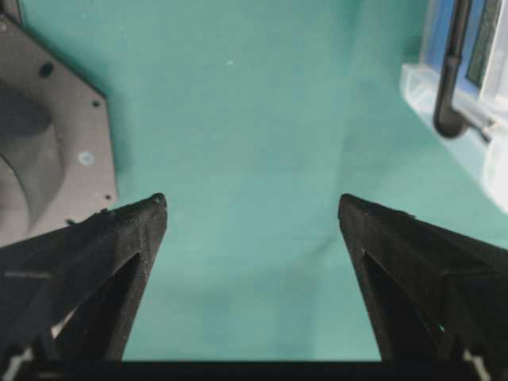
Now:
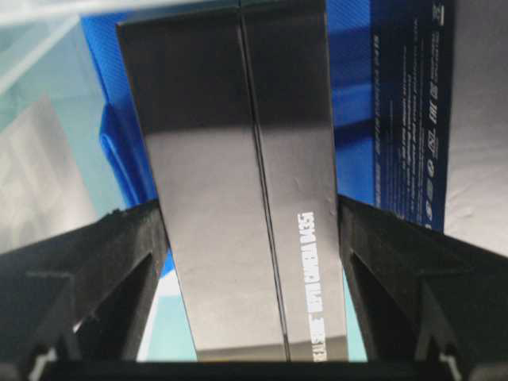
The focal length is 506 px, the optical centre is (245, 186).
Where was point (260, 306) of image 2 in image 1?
out of view
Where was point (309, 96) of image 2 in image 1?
out of view
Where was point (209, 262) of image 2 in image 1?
out of view
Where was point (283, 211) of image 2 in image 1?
out of view
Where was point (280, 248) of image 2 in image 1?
out of view
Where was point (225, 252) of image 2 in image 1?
out of view
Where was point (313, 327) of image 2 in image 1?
out of view
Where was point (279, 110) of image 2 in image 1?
out of view
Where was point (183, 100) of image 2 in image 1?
out of view
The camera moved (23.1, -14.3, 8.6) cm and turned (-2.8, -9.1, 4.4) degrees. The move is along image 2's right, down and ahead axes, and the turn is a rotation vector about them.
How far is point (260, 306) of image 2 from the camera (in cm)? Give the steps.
In image 1: out of view, so can't triangulate
Depth by eye ≈ 16.2 cm
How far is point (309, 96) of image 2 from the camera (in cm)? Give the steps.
In image 1: out of view, so can't triangulate
Depth by eye ≈ 12.9 cm
